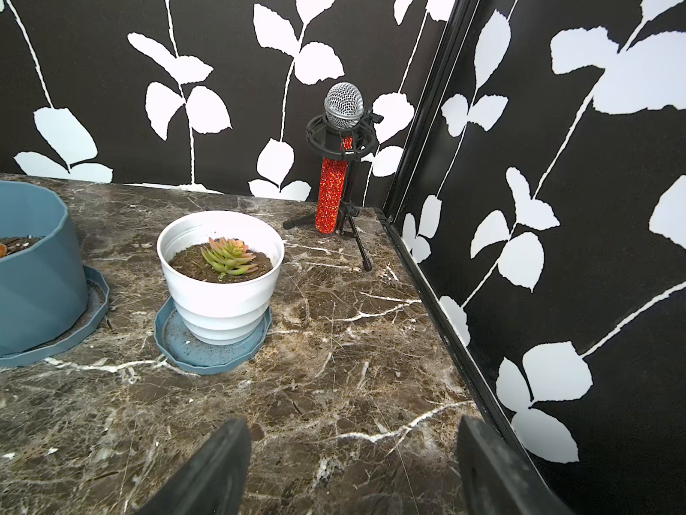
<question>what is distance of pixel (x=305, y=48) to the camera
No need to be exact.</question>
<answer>The depth is 0.53 m.</answer>
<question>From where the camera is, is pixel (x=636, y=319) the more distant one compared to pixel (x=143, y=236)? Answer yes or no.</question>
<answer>No.</answer>
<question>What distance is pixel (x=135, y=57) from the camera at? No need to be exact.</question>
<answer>Around 0.48 m.</answer>
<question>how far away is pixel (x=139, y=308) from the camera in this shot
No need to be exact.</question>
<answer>It's roughly 0.38 m from the lens.</answer>
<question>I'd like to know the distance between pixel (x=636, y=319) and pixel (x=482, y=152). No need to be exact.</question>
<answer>That's roughly 0.32 m.</answer>
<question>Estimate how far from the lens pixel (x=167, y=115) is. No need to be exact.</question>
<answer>Roughly 0.54 m from the viewpoint.</answer>
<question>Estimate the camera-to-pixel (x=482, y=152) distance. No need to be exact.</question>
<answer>Pixel (x=482, y=152) sits about 0.51 m away.</answer>
